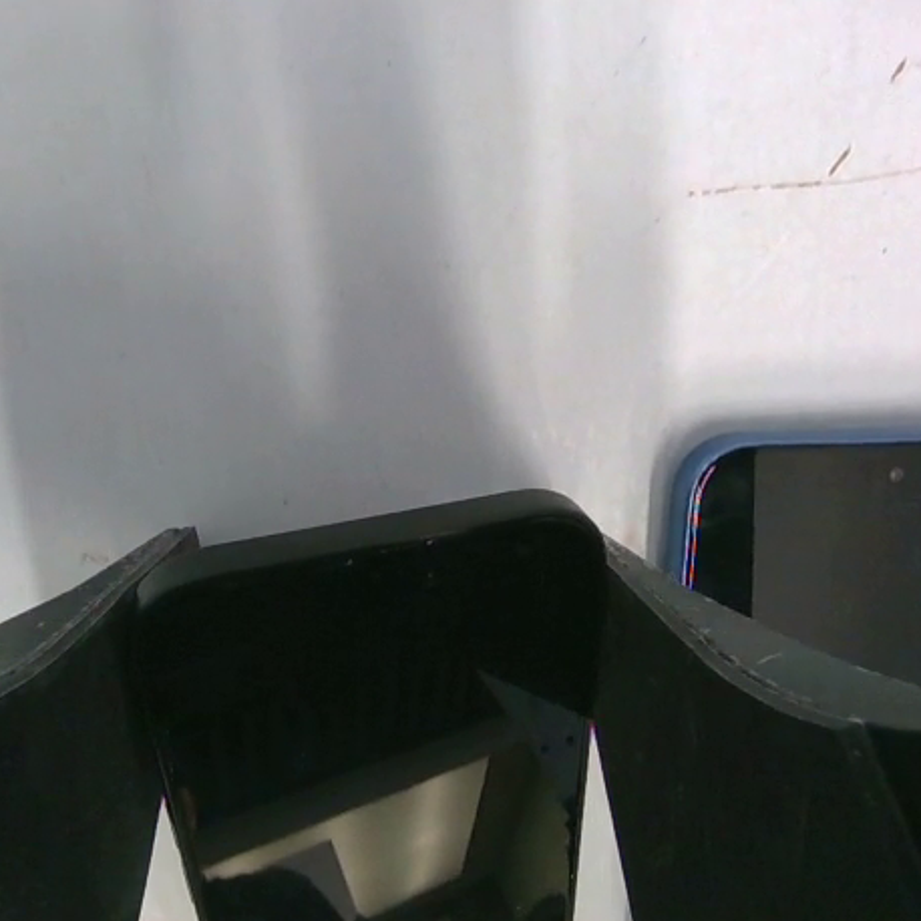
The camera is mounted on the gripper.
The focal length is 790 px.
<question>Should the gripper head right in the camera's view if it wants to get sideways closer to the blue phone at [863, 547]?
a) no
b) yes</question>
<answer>b)</answer>
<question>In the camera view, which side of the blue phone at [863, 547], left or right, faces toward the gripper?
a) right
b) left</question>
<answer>b)</answer>
